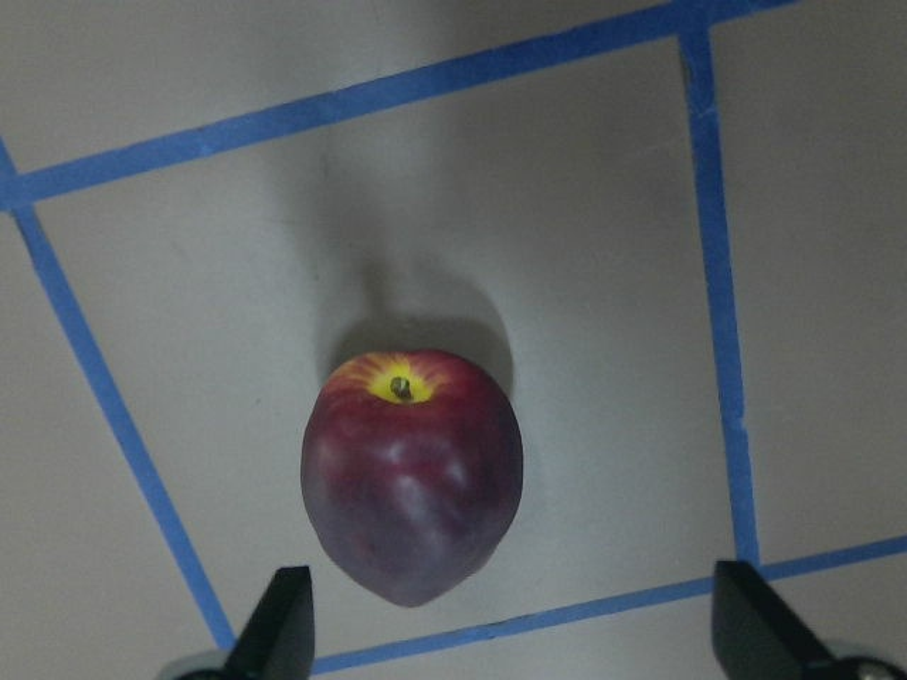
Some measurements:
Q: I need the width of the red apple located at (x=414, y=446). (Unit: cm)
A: 7.1 cm
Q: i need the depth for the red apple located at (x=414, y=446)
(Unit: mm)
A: 196 mm
